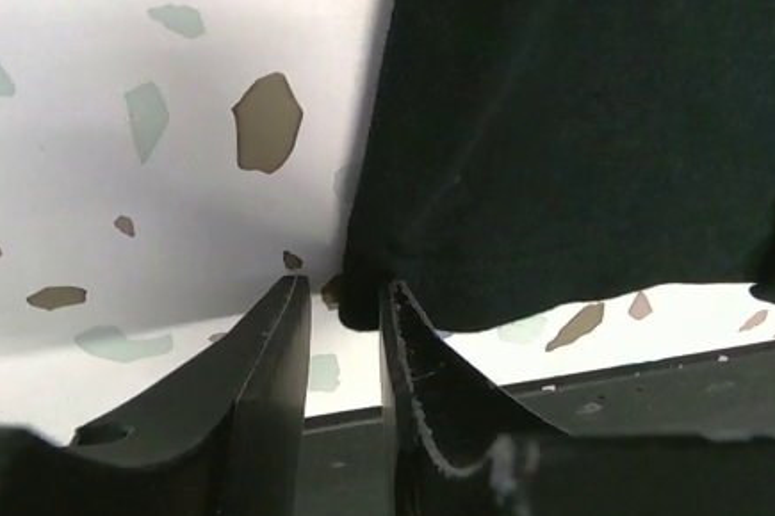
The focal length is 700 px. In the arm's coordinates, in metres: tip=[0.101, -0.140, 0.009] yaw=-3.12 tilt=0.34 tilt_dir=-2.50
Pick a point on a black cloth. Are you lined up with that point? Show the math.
Black cloth: pixel (660, 70)
Spot straight below the gripper: (340, 286)
Gap right in the image ≈ 0.067 m
Gap up in the image ≈ 0.043 m
Image right, in the arm's axes = (cos(yaw), sin(yaw)) = (cos(-3.12), sin(-3.12)) = (-1.000, -0.022)
Image up, in the arm's axes = (-sin(yaw), cos(yaw)) = (0.022, -1.000)
Move = gap right × image right + gap up × image up = 0.067 × (-1.000, -0.022) + 0.043 × (0.022, -1.000) = (-0.066, -0.044) m
Goal = tip + move = (0.101, -0.140) + (-0.066, -0.044) = (0.035, -0.184) m
Distance to move = √((-0.066)² + (-0.044)²) = 0.079 m
Lined up (within 0.02 m)? 0.079 ≥ 0.02, so no
